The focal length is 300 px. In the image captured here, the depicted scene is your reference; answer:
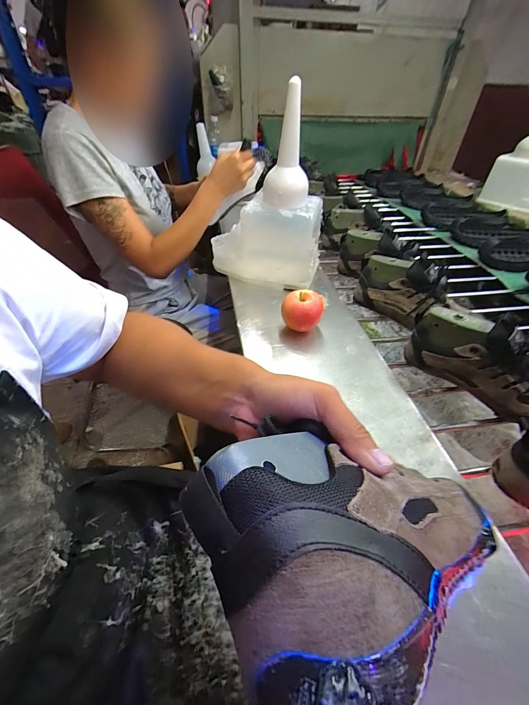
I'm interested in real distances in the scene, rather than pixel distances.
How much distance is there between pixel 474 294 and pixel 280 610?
88.8cm

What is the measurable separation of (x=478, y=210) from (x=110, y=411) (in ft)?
5.542

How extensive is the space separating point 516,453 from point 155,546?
46.5cm

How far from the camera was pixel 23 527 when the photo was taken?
0.612 feet

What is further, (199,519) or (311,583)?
(199,519)

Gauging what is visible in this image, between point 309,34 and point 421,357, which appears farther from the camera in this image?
point 309,34

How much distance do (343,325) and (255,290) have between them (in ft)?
0.715

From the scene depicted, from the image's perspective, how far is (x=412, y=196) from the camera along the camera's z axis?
1.315 meters

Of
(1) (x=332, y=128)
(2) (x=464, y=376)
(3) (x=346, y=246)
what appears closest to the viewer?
(2) (x=464, y=376)

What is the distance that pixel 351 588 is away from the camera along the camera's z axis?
103 mm

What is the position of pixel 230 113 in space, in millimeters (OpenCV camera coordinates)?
(-149, -1031, 1275)

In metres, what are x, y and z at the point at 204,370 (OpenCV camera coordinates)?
(-0.057, 0.017, 0.281)

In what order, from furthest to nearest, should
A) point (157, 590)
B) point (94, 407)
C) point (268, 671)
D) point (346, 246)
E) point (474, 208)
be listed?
point (94, 407)
point (474, 208)
point (346, 246)
point (157, 590)
point (268, 671)

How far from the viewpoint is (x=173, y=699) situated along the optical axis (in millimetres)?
298

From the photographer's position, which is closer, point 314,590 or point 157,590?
point 314,590

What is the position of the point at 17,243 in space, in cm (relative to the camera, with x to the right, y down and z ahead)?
(-20.8, -9.2, 24.9)

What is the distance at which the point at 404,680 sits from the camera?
0.296 feet

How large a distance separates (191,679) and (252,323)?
1.591 feet

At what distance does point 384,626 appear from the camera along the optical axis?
0.318 feet

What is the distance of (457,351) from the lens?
473 millimetres

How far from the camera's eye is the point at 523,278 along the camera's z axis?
781mm

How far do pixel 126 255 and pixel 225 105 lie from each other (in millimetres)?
1001

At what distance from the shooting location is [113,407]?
1.295 meters
